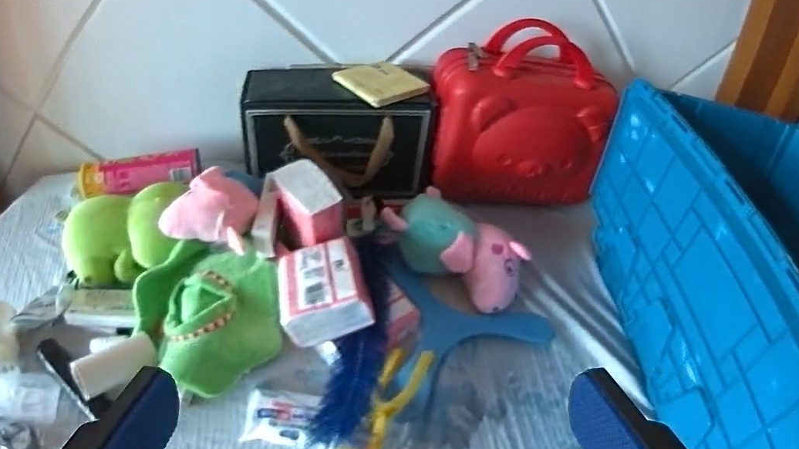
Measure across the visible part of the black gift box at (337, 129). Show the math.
Actual span ~ 27.9 cm
Opposite edges: (240, 111), (431, 147)
Apparent span = sqrt((431 - 240)**2 + (147 - 111)**2) = 194 px
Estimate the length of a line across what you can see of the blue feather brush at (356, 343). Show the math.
Actual span ~ 5.3 cm
Opposite edges: (337, 339), (386, 351)
Apparent span = sqrt((386 - 337)**2 + (351 - 339)**2) = 50 px
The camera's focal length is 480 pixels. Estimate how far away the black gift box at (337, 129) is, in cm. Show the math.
Depth = focal length * actual span / apparent span = 480 * 27.9 / 194 = 69.0 cm
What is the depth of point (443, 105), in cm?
65.0
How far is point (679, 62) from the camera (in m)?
0.70
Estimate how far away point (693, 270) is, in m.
0.42
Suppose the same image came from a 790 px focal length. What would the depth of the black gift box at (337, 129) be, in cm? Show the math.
Depth = focal length * actual span / apparent span = 790 * 27.9 / 194 = 113.6 cm
